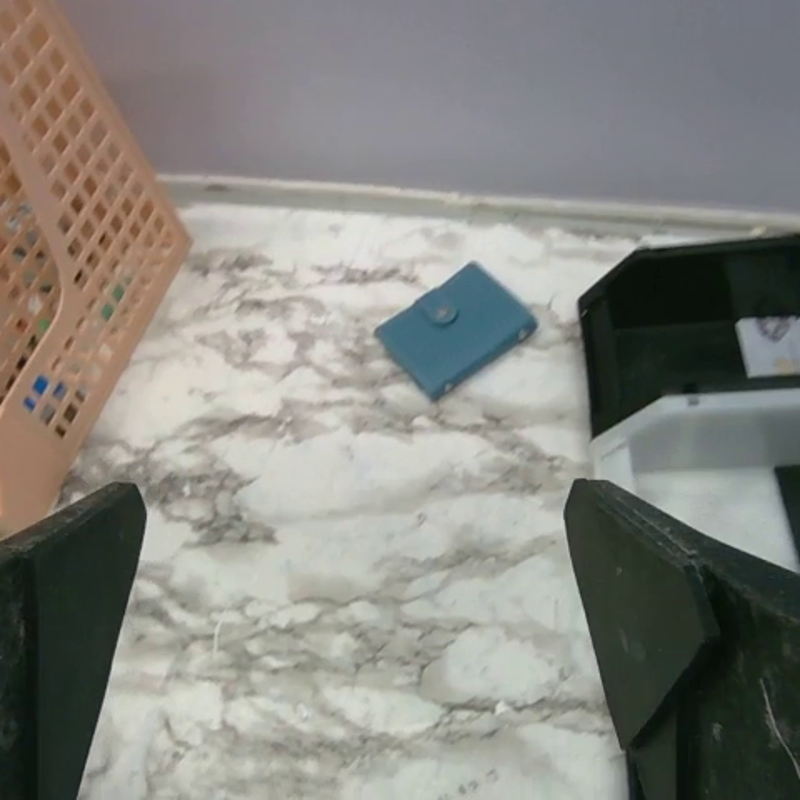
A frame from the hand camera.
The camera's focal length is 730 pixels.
- For the next grasp on the wallet, shift left or shift right?
= right
- With 20 centimeters more along my pointing direction, would I still be short of the wallet? (Y/N)
= Y
